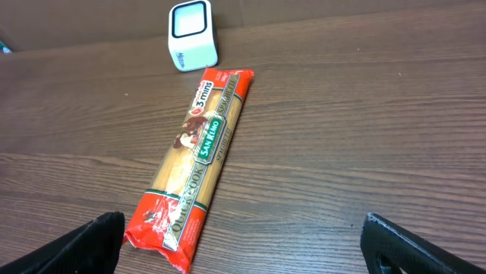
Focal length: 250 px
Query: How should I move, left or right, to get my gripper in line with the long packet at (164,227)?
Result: The long packet at (164,227)? left.
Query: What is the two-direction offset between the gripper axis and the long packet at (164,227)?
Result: Move the gripper 3.3 inches to the left and 5.0 inches down.
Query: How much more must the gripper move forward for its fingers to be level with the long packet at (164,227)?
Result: Something like 5.0 inches.
